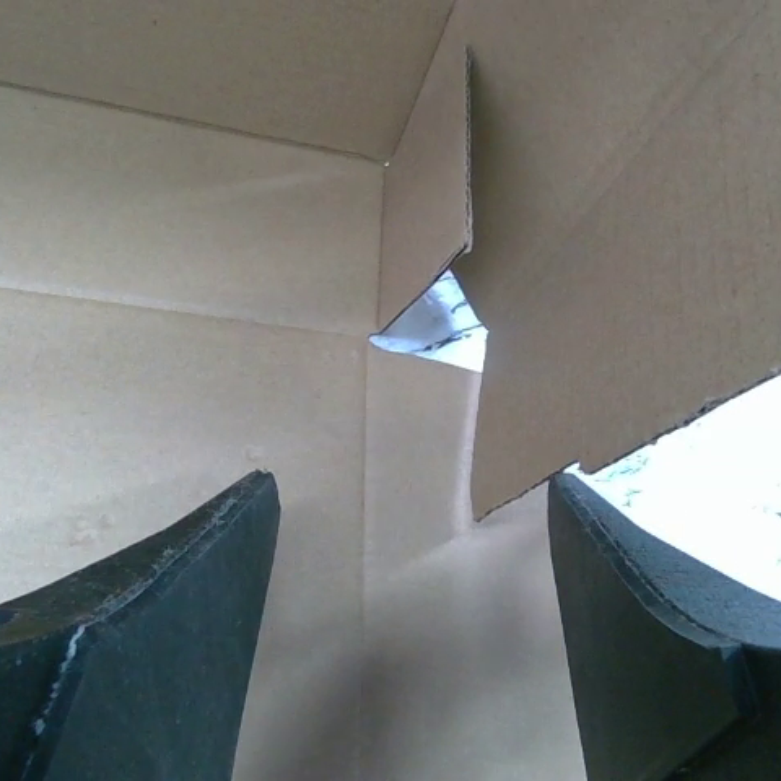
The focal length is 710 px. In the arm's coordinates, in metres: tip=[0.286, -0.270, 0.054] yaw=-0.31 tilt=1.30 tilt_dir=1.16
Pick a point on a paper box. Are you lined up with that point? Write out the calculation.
Paper box: pixel (109, 204)
Where the gripper would land if it went straight down: (368, 523)
Error right in the image ≈ -0.073 m
Error up in the image ≈ 0.077 m
Image right, in the arm's axes = (cos(yaw), sin(yaw)) = (cos(-0.31), sin(-0.31)) = (0.952, -0.305)
Image up, in the arm's axes = (-sin(yaw), cos(yaw)) = (0.305, 0.952)
Move = error right · image right + error up · image up = -0.073 · (0.952, -0.305) + 0.077 · (0.305, 0.952) = (-0.046, 0.096) m
Target = tip + move = (0.286, -0.270) + (-0.046, 0.096) = (0.240, -0.174) m
Length of the move = √((-0.046)² + 0.096²) = 0.106 m
Lined up (within 0.02 m)? 0.106 ≥ 0.02, so no
